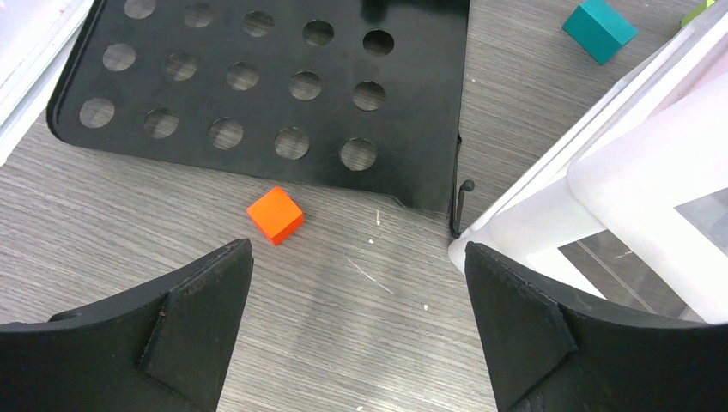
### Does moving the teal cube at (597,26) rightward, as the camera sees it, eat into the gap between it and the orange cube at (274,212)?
No

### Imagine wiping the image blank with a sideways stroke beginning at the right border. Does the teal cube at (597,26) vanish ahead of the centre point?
Yes

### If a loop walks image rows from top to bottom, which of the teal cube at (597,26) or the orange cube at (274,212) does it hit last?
The orange cube

